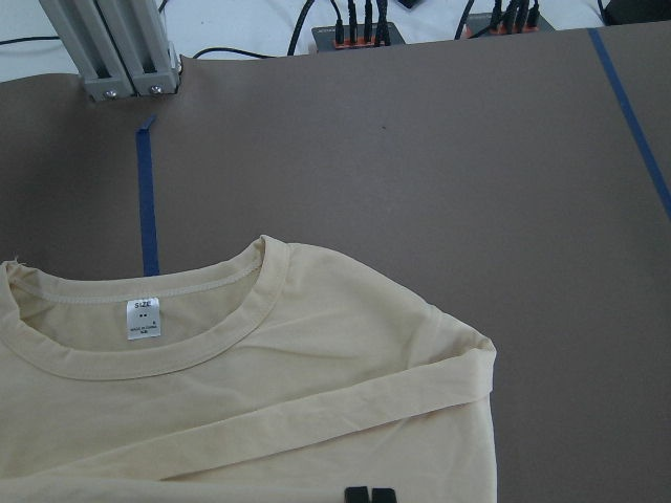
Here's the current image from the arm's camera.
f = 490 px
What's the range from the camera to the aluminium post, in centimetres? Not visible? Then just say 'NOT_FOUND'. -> approximately 32.4 cm
